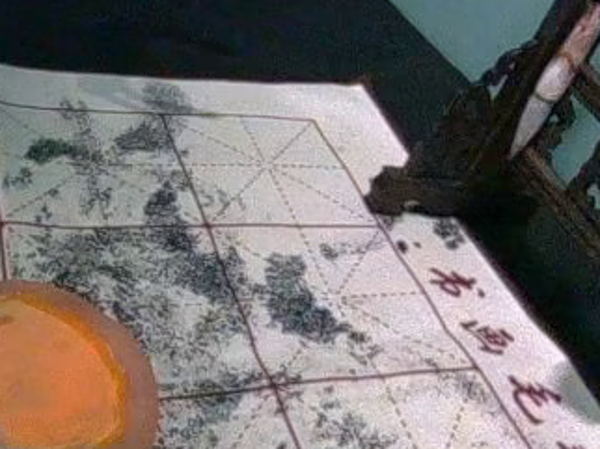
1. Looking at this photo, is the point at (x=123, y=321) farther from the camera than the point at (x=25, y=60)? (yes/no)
No.
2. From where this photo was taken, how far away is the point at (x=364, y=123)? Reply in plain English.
Maybe 48.2 cm.
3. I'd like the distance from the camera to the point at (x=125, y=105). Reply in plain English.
Approximately 41.9 cm.
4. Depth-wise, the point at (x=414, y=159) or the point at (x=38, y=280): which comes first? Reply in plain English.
I'd say the point at (x=38, y=280).
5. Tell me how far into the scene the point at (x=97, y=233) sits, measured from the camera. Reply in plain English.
It's 33.0 cm away.
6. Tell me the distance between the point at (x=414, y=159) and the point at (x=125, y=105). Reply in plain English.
The distance is about 16.3 cm.
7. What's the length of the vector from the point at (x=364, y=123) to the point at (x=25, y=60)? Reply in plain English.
Just about 21.1 cm.
